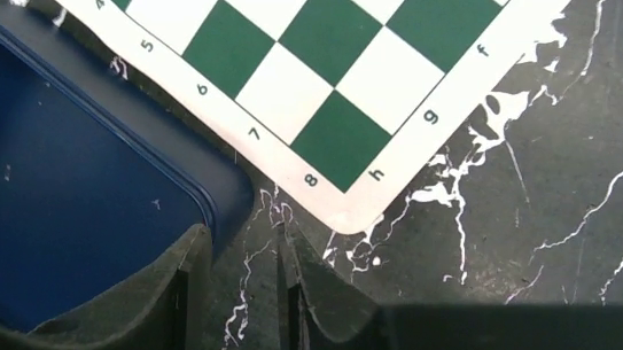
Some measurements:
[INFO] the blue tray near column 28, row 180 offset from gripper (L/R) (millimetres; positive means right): -135
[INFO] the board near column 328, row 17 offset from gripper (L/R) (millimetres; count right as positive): 39
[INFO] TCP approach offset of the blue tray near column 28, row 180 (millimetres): 110
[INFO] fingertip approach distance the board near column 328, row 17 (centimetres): 13
